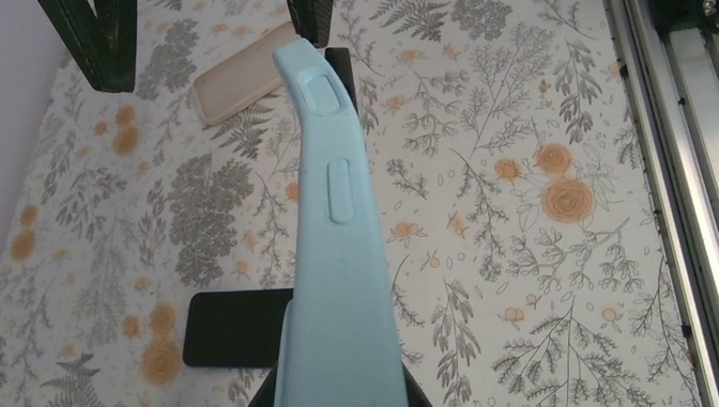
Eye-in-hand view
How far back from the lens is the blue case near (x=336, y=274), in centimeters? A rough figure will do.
7 cm
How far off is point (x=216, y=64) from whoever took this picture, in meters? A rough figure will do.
0.57 m
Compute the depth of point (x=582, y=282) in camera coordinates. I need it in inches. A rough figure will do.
15 in
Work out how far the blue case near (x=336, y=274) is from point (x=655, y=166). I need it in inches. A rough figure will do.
16 in
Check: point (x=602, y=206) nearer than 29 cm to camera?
no
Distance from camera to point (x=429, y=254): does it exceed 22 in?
no
